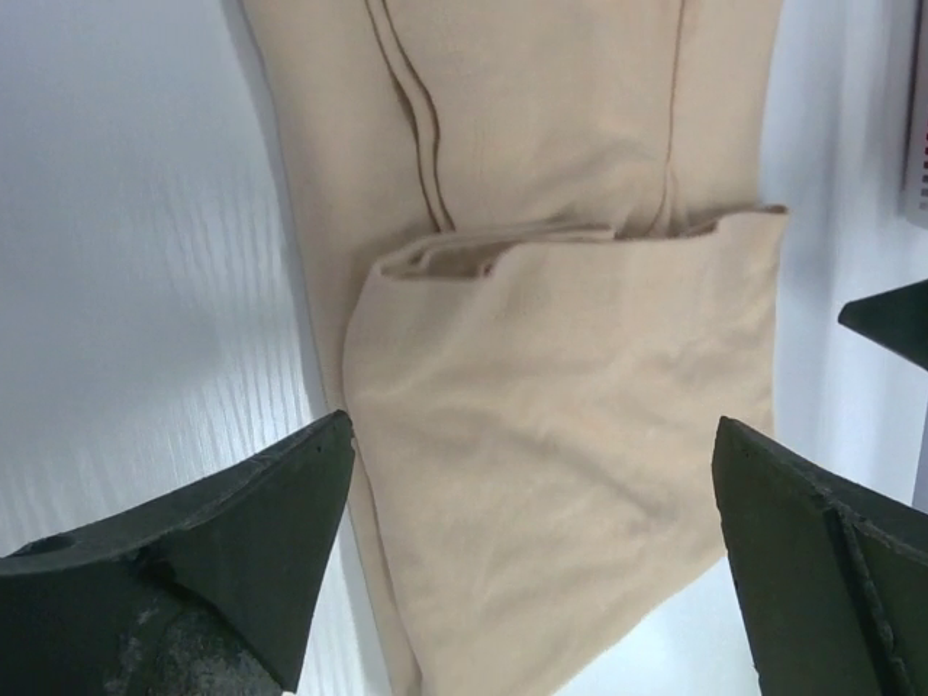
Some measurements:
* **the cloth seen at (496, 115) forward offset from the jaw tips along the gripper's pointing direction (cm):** 11.7
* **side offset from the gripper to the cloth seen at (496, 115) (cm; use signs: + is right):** -1.3
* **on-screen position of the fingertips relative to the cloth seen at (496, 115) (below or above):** below
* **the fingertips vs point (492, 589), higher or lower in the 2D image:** higher
